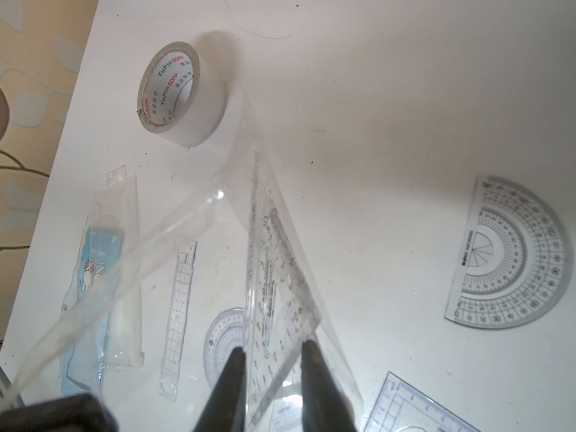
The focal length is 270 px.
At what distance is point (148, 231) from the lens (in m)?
0.336

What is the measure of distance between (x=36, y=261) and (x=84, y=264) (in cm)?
15.4

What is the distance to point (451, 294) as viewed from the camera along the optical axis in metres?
0.203

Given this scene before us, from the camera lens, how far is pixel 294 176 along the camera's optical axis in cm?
26.2

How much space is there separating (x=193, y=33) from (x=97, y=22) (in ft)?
0.852

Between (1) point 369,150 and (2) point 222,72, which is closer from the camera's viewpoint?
(1) point 369,150

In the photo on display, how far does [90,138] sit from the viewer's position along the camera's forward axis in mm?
417

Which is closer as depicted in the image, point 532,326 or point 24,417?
point 24,417

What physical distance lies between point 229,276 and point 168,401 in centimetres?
14.9

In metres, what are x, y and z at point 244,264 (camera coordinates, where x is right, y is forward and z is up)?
(-0.044, 0.274, -0.045)

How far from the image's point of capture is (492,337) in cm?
19.3

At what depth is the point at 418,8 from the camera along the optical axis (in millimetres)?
232

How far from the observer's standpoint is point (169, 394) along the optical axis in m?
0.295

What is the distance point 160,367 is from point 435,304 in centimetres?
28.7

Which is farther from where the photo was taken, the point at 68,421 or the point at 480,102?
the point at 480,102

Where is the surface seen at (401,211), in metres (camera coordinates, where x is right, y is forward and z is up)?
(0.088, 0.221, 0.003)

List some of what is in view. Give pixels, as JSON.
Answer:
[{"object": "clear ruler", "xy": [276, 272]}, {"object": "tape roll", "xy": [183, 90]}]

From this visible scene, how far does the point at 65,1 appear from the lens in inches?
18.29
